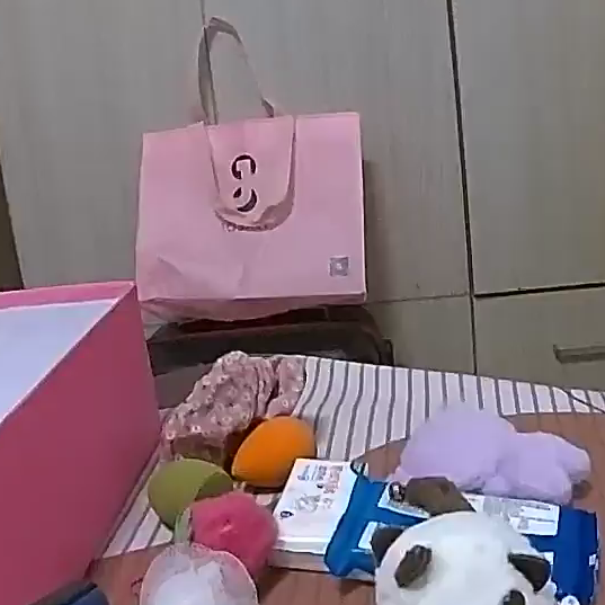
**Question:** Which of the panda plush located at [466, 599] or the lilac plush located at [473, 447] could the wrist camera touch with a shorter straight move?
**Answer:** the panda plush

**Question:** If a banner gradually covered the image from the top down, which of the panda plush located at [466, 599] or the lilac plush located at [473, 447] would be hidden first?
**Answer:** the lilac plush

